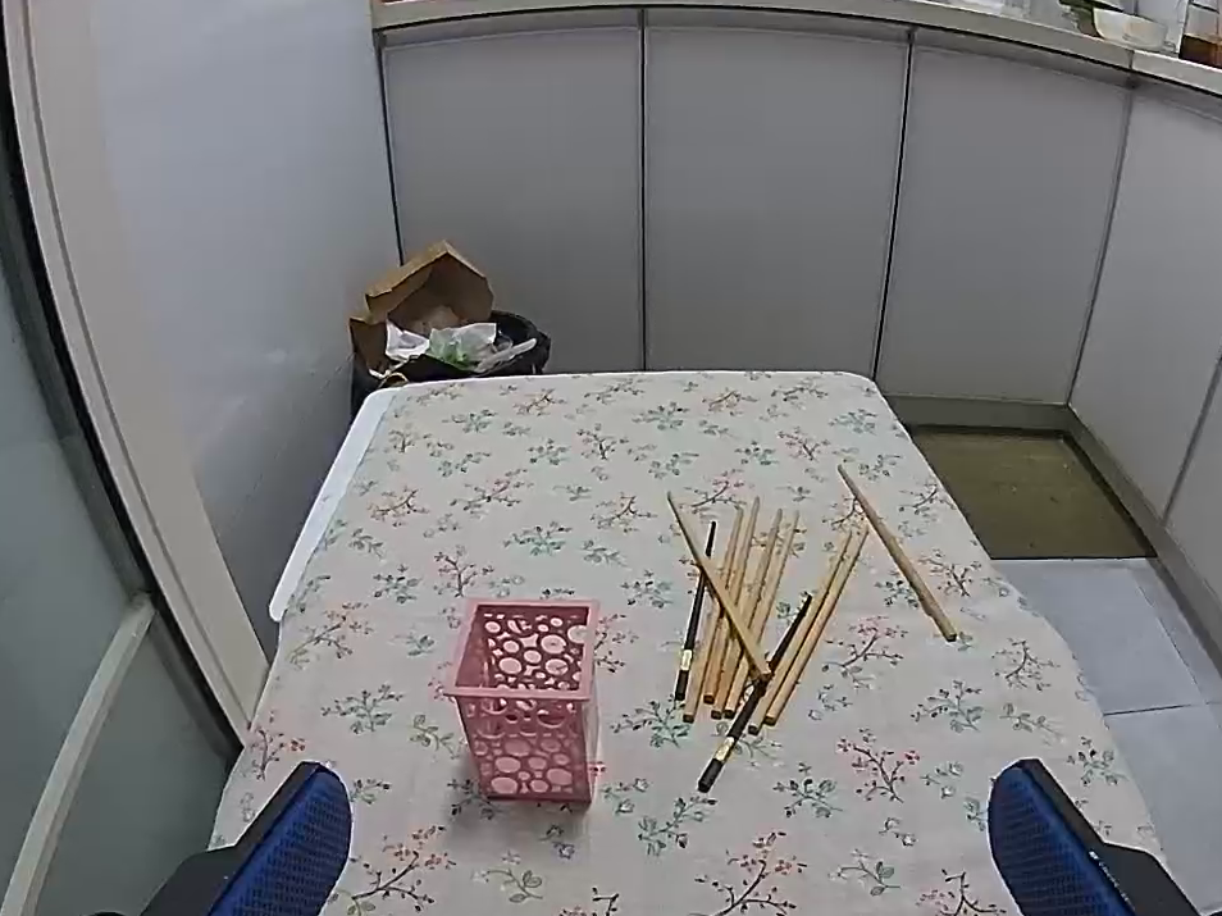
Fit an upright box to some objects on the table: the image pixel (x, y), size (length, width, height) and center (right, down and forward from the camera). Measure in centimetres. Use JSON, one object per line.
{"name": "pink plastic basket", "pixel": [523, 688], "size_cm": [8.4, 7.7, 9.3], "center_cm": [-4.9, 14.4, 45.0]}

